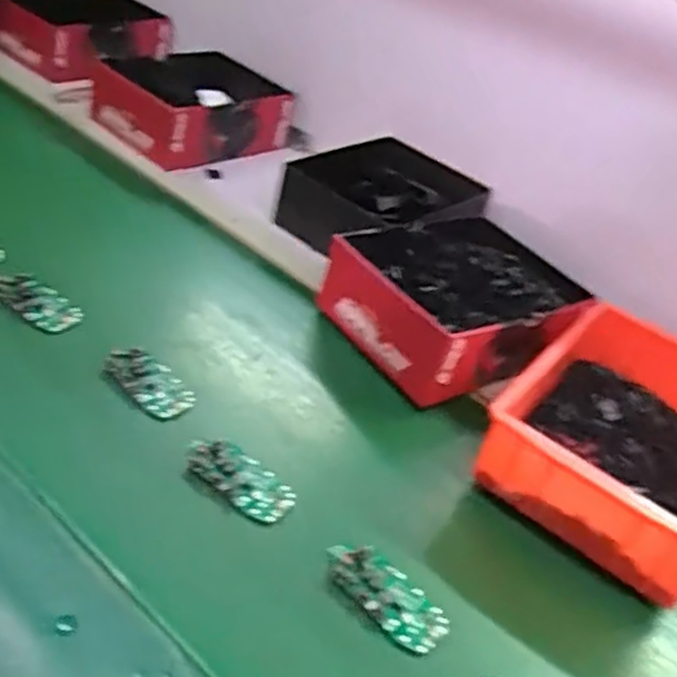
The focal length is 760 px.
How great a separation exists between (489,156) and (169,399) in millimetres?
1147

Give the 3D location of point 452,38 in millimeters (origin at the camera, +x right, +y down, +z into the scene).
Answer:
(211, -556, 1387)

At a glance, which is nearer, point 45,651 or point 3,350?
point 45,651

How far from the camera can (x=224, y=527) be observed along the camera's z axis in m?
0.610

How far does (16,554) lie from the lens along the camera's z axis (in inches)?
21.15

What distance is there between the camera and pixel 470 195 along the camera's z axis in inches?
40.05

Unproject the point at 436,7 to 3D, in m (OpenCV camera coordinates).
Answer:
(0.171, -0.581, 1.314)

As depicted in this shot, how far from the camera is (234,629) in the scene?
556 millimetres

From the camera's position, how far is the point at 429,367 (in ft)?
2.427

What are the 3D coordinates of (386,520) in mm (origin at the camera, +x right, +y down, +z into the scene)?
(41, 153, 648)

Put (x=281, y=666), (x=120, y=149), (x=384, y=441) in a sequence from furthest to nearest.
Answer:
(x=120, y=149) > (x=384, y=441) > (x=281, y=666)

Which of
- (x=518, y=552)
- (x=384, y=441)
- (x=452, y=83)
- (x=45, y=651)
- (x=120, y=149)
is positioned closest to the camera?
(x=45, y=651)

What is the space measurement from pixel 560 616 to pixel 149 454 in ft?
1.183

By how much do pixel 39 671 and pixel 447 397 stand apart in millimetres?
438

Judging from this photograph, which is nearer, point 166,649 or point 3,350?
point 166,649

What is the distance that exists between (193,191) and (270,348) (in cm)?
37.9

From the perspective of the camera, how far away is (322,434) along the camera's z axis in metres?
0.716

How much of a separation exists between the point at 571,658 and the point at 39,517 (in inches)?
16.41

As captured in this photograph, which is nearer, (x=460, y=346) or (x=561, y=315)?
(x=460, y=346)

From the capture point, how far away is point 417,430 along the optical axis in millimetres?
750

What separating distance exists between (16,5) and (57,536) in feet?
3.155

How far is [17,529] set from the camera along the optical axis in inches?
21.86

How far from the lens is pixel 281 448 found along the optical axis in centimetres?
68.3
